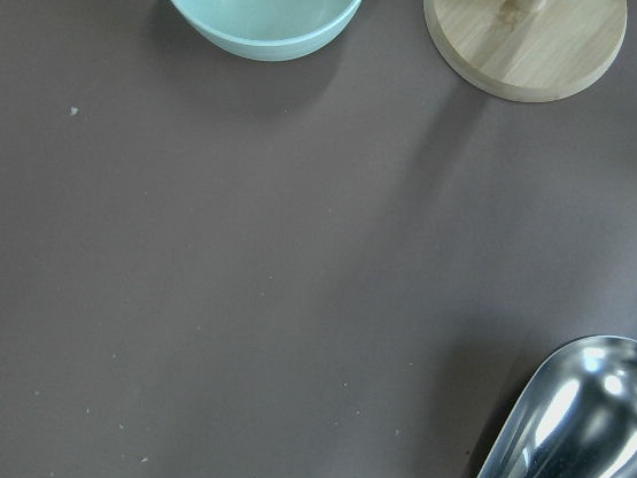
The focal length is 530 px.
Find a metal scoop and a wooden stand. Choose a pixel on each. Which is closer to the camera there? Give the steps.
Metal scoop: pixel (598, 432), depth ≈ 32.1 cm
Wooden stand: pixel (529, 38), depth ≈ 37.6 cm
Compare the depths: 32.1 < 37.6
Answer: metal scoop
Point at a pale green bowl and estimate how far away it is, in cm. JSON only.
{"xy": [258, 16], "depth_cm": 37.0}
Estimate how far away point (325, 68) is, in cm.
37.3
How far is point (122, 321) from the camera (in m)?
0.330
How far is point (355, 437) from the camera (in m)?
0.326
